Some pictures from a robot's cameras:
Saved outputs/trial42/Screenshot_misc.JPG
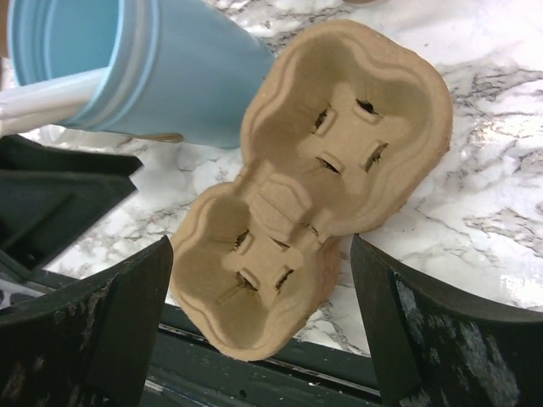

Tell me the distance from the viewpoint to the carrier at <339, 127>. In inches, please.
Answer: 8.7
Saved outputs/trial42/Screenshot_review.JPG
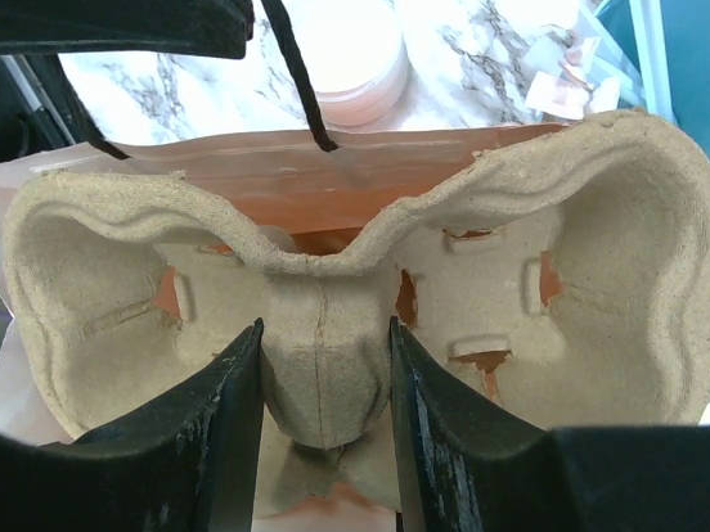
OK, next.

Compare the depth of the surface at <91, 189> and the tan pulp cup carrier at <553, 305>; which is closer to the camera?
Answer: surface at <91, 189>
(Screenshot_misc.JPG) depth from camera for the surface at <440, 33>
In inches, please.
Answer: 8.9
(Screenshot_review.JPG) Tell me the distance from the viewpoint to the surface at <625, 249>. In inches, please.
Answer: 5.5
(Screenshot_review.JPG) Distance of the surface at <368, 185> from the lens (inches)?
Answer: 6.4
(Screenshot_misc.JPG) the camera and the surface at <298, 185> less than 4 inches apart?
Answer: no
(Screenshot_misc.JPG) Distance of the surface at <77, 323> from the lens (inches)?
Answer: 3.1
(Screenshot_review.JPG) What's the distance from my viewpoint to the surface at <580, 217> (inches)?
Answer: 5.9
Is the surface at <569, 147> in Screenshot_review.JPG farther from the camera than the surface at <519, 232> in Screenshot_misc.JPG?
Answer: no
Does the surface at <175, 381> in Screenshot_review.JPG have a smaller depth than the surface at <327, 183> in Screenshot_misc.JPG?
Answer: yes
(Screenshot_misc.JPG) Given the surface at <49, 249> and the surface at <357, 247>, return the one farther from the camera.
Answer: surface at <49, 249>
